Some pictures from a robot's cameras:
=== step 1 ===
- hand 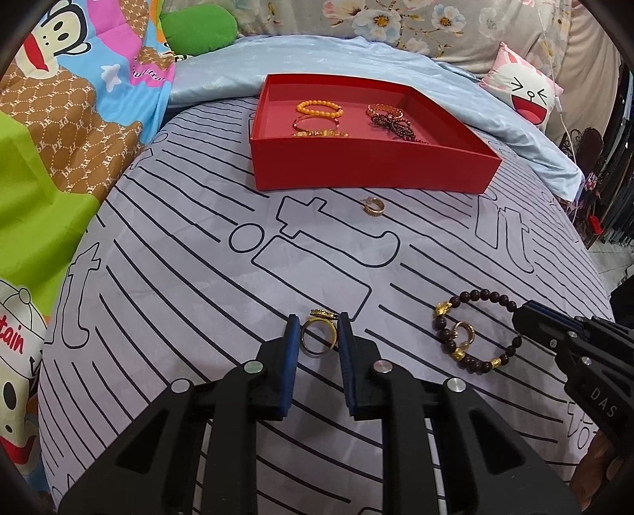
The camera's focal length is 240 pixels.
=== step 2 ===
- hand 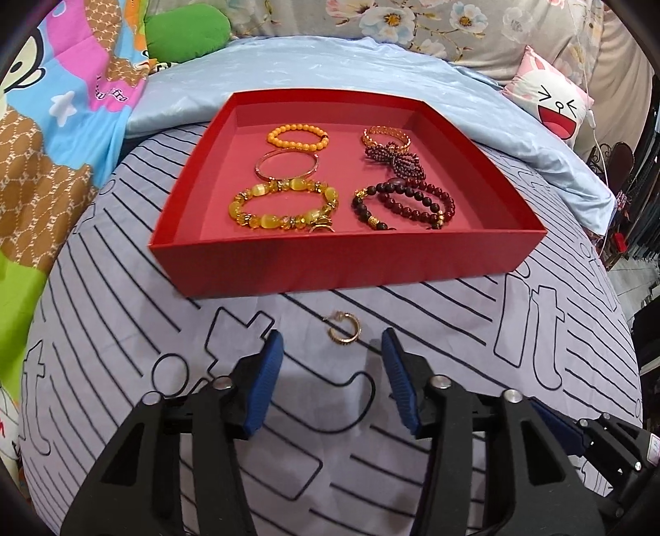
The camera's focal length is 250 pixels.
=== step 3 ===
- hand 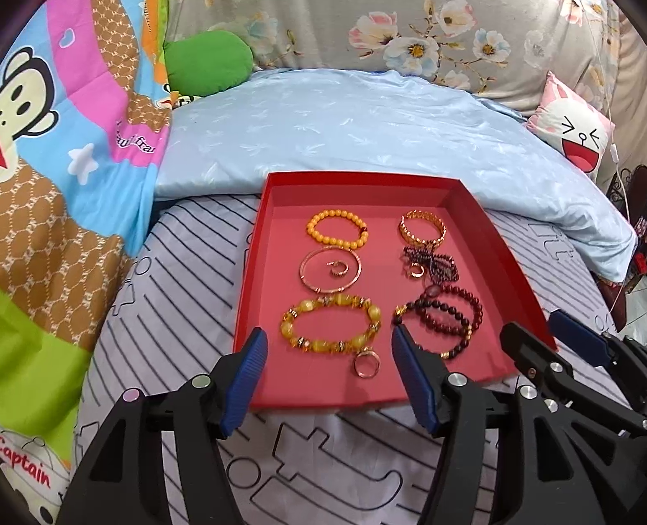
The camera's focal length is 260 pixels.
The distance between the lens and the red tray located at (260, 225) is 9 inches.
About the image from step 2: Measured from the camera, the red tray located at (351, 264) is 5 inches away.
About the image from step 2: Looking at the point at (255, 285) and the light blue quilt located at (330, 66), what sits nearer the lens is the point at (255, 285).
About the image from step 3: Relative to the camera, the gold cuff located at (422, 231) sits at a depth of 11 inches.
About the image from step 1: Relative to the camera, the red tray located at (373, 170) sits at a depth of 7 inches.
